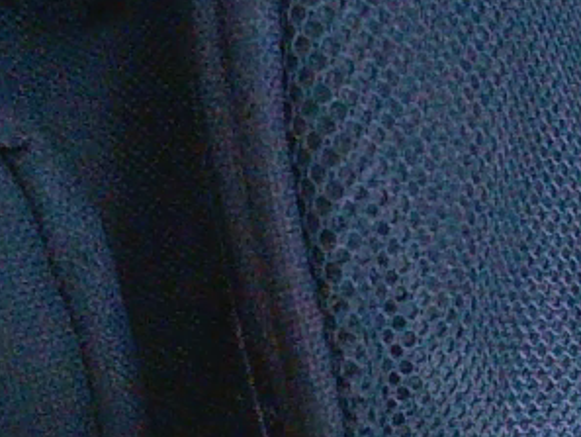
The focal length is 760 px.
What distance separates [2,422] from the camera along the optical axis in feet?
0.306

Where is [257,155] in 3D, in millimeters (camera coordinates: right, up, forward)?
(-3, 6, 77)

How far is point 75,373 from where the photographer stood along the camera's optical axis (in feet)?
0.320

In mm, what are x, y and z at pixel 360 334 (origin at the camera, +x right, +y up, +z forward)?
(7, -12, 79)

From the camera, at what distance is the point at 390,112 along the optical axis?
0.085 m

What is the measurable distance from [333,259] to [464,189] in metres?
0.024

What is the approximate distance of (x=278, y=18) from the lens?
7.9cm

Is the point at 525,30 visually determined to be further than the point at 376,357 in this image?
Yes

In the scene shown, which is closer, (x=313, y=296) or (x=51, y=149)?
(x=313, y=296)

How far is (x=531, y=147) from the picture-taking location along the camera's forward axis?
0.102m

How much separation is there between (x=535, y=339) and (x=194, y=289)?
0.151 feet

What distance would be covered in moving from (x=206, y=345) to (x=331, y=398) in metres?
0.029

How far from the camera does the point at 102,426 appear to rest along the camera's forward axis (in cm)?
9.7

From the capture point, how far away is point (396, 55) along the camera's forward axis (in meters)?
0.087

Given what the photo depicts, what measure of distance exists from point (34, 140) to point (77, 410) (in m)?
0.035

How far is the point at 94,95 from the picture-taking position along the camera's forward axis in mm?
106
